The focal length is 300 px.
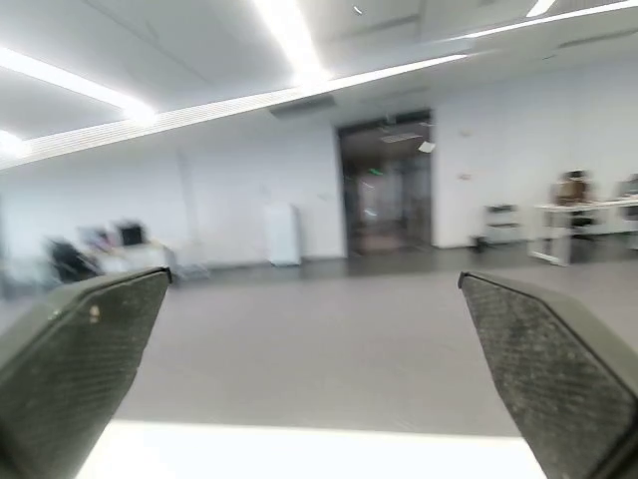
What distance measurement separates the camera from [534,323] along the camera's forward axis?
0.214ft

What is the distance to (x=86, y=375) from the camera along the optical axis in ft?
0.20

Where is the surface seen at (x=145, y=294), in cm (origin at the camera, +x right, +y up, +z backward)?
(-4.8, -1.0, -8.4)

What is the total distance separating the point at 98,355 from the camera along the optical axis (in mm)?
64

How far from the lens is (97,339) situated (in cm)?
6.4

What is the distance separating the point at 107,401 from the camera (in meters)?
0.07

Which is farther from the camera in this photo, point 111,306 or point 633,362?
point 111,306

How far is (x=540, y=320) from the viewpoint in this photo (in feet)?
0.21

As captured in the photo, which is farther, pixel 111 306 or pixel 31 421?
pixel 111 306

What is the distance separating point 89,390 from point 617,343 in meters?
0.10

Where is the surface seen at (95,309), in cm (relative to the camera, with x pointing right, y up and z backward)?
(-4.7, -1.1, -6.4)

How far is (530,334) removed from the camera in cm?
6.6

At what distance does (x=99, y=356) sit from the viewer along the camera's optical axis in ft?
0.21

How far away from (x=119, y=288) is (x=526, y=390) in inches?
3.81

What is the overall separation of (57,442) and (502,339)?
97mm

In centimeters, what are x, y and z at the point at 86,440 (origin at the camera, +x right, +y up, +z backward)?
(-4.7, -3.8, -6.1)

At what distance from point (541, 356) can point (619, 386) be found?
0.058 feet

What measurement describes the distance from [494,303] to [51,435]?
0.10m

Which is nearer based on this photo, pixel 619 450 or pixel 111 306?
pixel 619 450

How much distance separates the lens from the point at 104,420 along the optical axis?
0.07 metres
